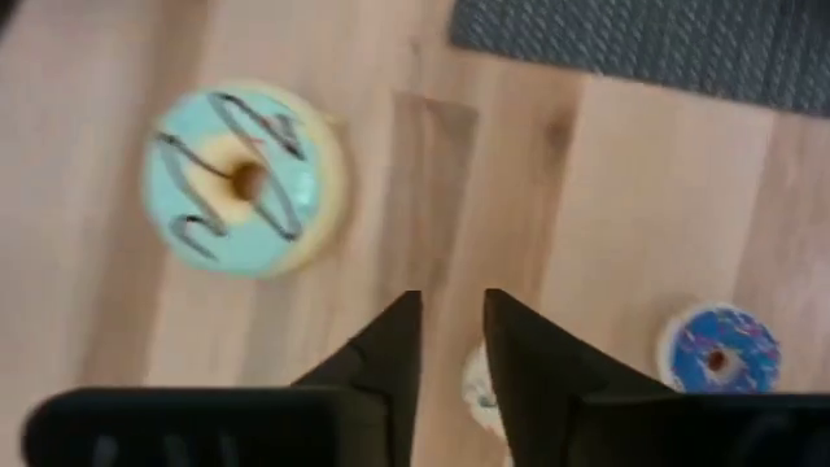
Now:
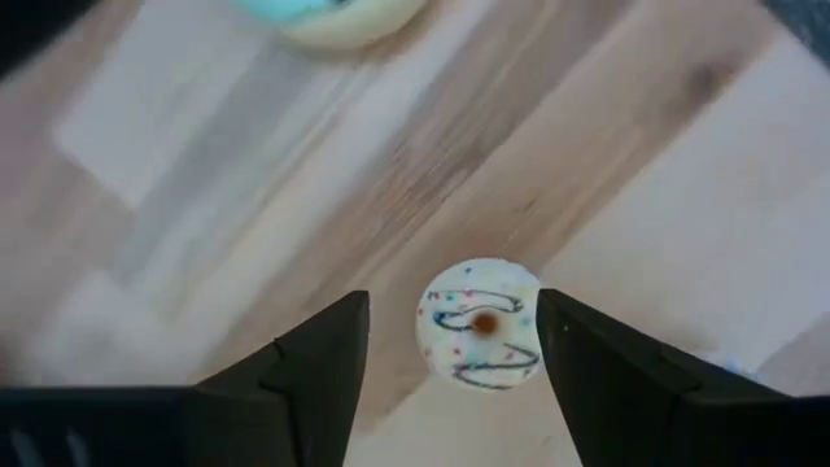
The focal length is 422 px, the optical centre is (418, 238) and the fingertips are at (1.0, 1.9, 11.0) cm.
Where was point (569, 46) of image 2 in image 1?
[456, 163]
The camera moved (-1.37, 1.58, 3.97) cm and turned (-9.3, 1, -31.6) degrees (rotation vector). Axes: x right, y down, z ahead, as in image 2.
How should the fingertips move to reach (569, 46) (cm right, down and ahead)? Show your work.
Same point in image 1: (456, 163)
Lens distortion: small
Without the rotation = (456, 163) rotated by (9.3, -1, 31.6) degrees = (504, 124)
Shift in y = 124 − 46 = 78 px
Pixels from centre = 124 − 238 = -114 px
Depth = (focal length × move down − pixels from centre × move ahead) ÷ shift = (422 × 1.58 − (-114) × 3.97) ÷ 78 = (666.76 − (-452.58)) ÷ 78 = 1119.34 ÷ 78 = 14.4 cm
Right of the camera ≈ 5.2 cm
Down from the camera ≈ -6.7 cm
From the fingertips = (right, down, depth) − fingertips = (5.2, -6.7, 14.4) − (1.0, 1.9, 11.0) = (4.2, -8.6, 3.4) cm
Between the fingers? no
